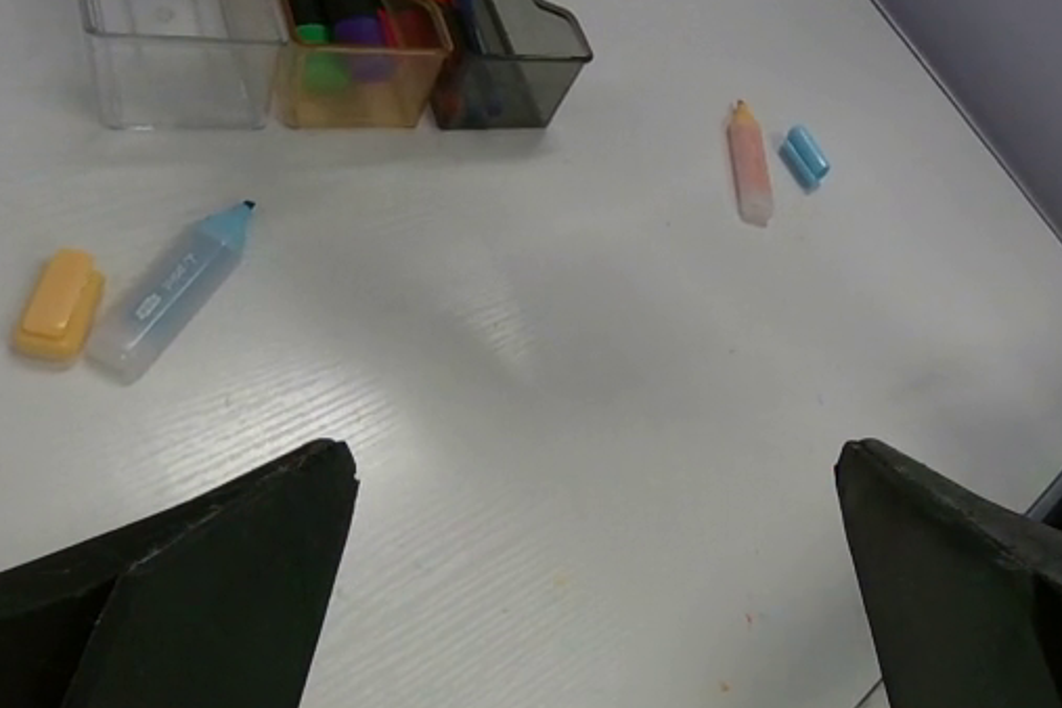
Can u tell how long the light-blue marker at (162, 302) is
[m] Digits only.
0.102

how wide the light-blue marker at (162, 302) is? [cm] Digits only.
2.6

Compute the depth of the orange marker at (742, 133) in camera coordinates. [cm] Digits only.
58.3

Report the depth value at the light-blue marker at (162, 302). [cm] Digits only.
35.1

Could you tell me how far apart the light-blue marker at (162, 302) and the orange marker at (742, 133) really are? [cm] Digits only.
39.1

